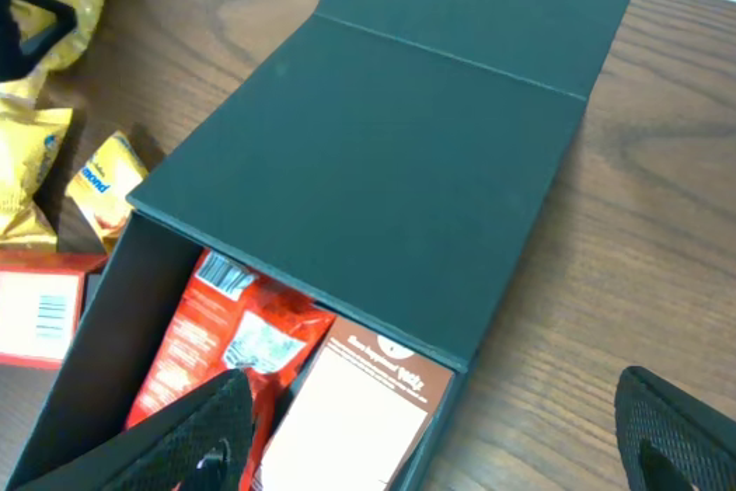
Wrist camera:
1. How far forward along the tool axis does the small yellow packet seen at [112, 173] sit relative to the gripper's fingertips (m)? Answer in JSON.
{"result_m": 0.233}
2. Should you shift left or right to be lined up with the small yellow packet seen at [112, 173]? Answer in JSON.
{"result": "left"}
